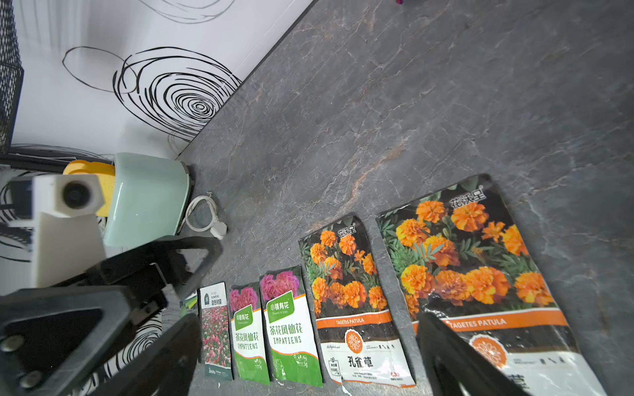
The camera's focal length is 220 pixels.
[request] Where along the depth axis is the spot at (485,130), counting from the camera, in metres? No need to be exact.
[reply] 0.20
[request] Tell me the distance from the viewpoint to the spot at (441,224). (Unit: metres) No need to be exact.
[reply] 0.22
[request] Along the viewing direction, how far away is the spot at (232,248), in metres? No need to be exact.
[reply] 0.46
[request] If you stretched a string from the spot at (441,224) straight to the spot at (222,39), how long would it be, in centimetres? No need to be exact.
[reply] 49
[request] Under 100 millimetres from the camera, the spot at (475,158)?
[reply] No.
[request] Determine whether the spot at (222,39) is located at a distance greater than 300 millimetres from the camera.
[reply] Yes.
